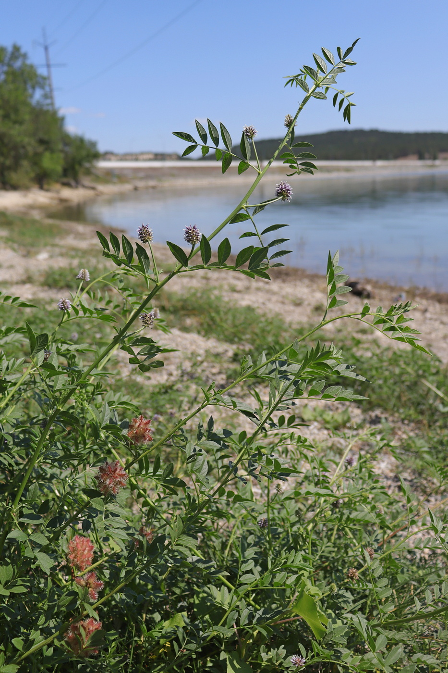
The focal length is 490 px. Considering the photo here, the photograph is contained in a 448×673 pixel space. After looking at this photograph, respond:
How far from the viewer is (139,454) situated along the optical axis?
1205mm

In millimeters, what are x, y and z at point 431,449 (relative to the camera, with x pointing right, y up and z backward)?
(1337, -726, -3143)

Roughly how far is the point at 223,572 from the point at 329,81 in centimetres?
120

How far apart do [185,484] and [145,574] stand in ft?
0.83

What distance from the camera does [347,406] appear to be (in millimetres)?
3420

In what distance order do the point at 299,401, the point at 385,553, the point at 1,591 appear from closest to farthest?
the point at 1,591 → the point at 385,553 → the point at 299,401

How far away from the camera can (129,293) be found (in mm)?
1567

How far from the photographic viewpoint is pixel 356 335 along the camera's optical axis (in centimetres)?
567

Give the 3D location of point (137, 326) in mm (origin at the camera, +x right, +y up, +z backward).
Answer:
(-903, 107, -5062)

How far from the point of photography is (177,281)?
27.5 feet

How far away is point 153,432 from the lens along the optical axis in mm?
2820

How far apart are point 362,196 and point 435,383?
130 ft

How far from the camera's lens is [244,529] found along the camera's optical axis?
168 cm

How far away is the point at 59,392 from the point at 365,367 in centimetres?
335

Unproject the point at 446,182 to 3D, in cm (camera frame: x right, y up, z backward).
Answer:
(2454, 1699, -5381)

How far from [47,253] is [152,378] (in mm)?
7305

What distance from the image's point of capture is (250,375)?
1.10 m

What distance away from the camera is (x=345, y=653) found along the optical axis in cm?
117

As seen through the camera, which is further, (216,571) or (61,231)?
(61,231)

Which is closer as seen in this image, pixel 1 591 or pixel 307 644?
pixel 1 591

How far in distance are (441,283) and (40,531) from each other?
1089 centimetres

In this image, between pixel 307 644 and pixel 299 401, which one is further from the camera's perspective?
pixel 299 401

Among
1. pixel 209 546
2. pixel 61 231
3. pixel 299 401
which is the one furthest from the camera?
pixel 61 231
